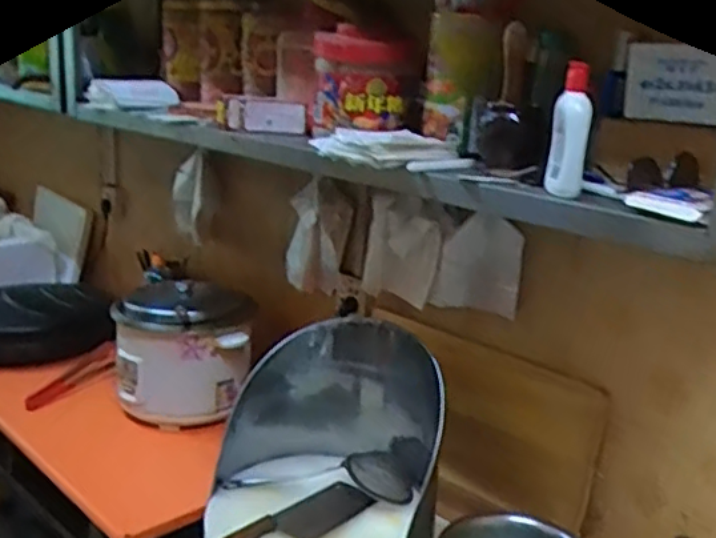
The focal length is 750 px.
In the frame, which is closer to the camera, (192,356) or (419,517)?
(419,517)

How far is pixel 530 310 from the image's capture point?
1275mm

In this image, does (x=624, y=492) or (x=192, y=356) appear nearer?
(x=624, y=492)

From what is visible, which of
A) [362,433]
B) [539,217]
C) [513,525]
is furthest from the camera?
[362,433]

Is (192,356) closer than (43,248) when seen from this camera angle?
Yes

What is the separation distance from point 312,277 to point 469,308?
1.217 ft

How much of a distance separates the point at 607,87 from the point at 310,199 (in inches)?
25.53

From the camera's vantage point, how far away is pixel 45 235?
2238 mm

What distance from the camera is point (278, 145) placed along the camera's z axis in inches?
51.10

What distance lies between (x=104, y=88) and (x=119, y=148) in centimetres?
44.7

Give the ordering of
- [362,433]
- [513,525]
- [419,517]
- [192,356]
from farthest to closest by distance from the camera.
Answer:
1. [192,356]
2. [362,433]
3. [513,525]
4. [419,517]

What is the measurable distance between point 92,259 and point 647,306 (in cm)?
165.4

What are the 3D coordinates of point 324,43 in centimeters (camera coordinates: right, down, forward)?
(-5.1, -34.1, 113.5)

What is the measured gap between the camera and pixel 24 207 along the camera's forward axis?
2.560 m

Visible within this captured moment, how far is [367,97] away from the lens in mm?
1143

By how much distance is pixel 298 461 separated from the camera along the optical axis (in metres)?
1.360

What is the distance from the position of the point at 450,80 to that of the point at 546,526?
2.372 ft

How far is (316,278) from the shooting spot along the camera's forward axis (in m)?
1.549

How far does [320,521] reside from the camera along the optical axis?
4.082 ft

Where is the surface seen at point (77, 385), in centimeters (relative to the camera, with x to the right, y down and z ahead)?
(-66.9, 27.8, 179.3)

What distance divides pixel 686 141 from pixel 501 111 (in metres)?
0.228

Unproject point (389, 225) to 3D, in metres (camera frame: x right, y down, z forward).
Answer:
(0.055, -0.076, 1.319)

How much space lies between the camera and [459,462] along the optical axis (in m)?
1.417
